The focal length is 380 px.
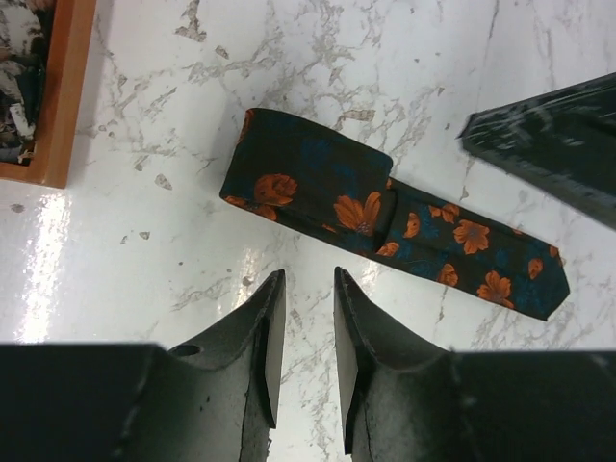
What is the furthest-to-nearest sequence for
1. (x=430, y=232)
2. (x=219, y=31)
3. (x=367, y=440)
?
(x=430, y=232) > (x=219, y=31) > (x=367, y=440)

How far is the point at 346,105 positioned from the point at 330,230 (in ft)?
0.304

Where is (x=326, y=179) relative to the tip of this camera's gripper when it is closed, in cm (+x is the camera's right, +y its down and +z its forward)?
(0.9, -4.7, 5.4)

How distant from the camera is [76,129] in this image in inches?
8.15

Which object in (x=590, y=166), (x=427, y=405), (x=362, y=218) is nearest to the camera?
(x=427, y=405)

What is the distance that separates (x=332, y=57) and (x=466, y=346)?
0.274 metres

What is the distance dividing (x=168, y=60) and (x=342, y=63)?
119 mm

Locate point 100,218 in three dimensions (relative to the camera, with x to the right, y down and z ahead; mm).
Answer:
(-122, -8, 215)

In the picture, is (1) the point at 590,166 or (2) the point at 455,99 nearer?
(1) the point at 590,166

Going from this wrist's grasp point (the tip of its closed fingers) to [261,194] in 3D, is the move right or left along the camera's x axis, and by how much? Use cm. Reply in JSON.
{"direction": "left", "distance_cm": 2.6}

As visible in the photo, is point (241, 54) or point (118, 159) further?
point (241, 54)

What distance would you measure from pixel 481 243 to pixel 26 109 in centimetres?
32.1

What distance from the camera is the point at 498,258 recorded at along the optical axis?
0.337 metres

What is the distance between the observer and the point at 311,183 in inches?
7.92

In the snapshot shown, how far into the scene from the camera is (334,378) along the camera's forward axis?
0.289m

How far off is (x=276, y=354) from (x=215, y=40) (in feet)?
0.662

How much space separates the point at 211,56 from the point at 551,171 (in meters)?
0.202

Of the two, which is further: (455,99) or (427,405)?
(455,99)

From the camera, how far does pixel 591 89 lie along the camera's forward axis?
0.118m

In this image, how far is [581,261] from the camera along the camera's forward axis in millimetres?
410

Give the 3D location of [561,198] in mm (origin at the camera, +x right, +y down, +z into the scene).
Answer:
(86, -12, 130)

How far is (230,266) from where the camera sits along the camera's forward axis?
0.816 ft

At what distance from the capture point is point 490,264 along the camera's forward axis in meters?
0.334

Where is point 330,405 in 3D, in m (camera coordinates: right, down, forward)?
(0.013, 0.133, 0.289)

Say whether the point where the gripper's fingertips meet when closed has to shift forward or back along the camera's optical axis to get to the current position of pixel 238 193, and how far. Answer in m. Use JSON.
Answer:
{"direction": "forward", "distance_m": 0.055}

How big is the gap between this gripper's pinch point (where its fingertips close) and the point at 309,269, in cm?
12.4

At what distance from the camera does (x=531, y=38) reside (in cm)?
35.3
